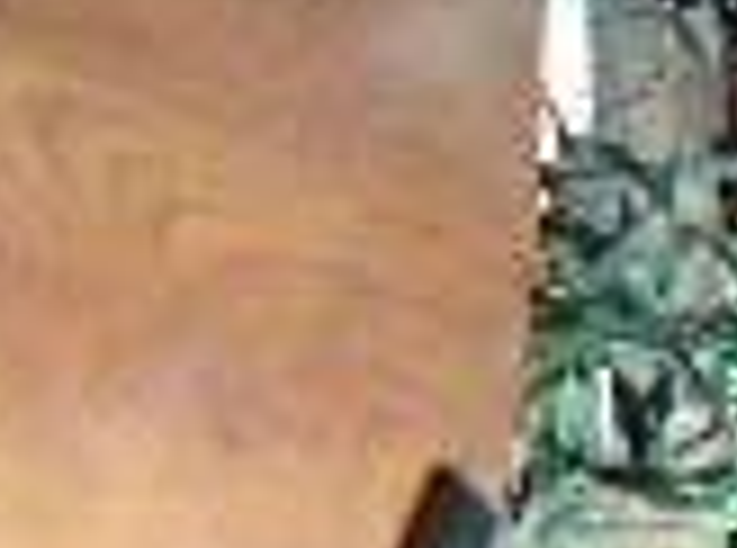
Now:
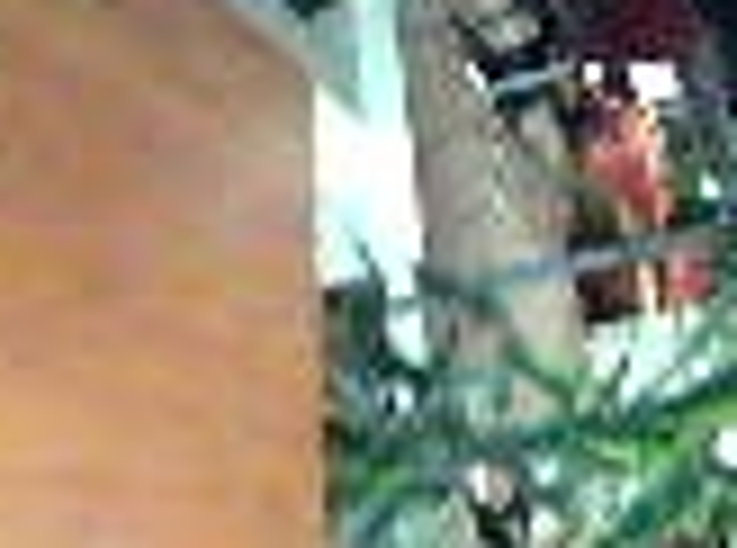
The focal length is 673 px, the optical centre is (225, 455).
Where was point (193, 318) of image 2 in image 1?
[438, 136]
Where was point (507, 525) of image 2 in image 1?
[645, 413]
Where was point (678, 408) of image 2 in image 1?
out of view
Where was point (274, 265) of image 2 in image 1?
[505, 99]
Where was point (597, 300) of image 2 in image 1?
out of view
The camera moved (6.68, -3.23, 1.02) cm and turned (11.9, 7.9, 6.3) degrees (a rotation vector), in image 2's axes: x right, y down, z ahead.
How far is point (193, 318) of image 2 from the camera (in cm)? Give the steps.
Same point in image 1: (438, 136)
Lens distortion: too large to triangulate
Depth ≈ 36.0 cm
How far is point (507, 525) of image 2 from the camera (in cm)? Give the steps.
Same point in image 1: (645, 413)
Lens distortion: too large to triangulate
Depth ≈ 92.2 cm
